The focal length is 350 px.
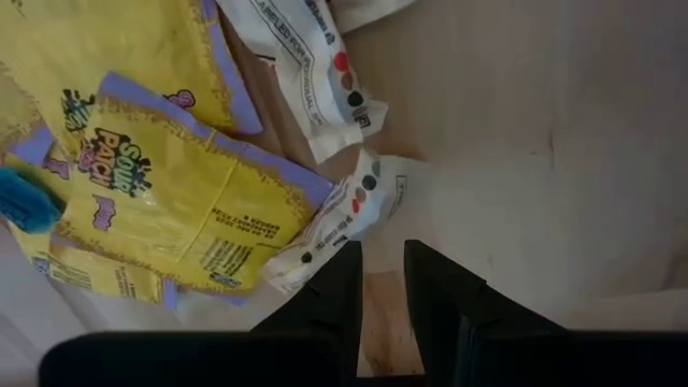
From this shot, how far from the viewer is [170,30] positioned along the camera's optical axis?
0.331ft

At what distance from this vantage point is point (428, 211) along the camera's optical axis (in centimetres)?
12.9

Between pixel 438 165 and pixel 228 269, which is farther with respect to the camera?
pixel 228 269

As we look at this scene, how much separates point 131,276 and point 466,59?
6.40 inches

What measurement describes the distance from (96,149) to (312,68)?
2.94 inches

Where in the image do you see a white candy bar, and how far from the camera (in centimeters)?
(343, 215), 12.0 centimeters

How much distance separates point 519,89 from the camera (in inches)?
4.07

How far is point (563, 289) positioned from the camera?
0.138 metres

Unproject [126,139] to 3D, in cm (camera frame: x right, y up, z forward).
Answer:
(-6.9, 1.8, 10.9)

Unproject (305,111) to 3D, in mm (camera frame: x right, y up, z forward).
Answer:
(-12, 25, 102)

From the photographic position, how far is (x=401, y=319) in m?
0.159

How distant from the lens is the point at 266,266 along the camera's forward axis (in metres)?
0.142

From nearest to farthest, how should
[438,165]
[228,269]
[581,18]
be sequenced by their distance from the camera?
[581,18] → [438,165] → [228,269]

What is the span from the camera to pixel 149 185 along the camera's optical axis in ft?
0.383

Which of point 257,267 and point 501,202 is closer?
point 501,202

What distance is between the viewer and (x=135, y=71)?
0.343ft

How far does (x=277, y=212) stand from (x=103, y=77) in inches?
2.73

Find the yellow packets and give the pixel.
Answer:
[161,184]

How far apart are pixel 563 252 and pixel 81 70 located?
17.5 centimetres
